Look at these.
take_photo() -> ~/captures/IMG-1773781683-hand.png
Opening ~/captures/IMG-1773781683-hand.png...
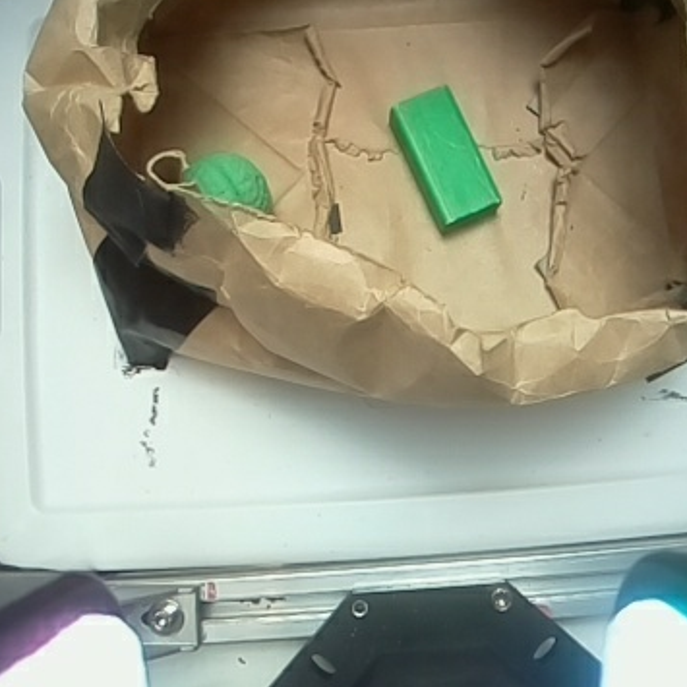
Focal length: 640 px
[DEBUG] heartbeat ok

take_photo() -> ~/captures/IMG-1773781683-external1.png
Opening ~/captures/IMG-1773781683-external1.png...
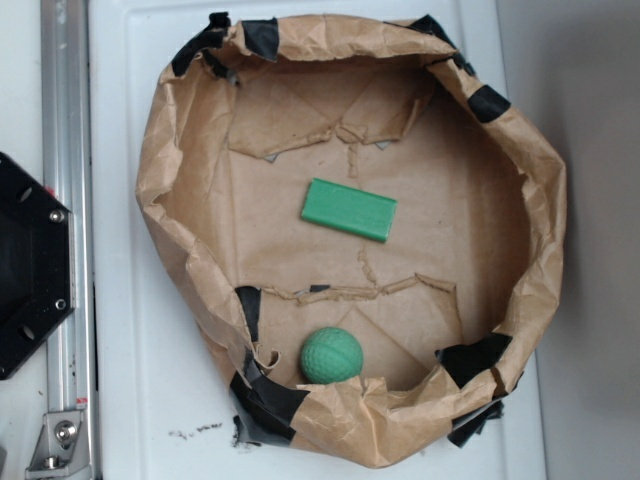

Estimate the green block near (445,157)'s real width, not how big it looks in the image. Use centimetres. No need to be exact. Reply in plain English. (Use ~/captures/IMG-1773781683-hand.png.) A grasp on the green block near (445,157) requires a jaw opening of about 3 cm.
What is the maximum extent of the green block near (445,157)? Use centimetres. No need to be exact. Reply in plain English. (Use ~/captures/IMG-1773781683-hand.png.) The object referred to as the green block near (445,157) is roughly 7 cm long.
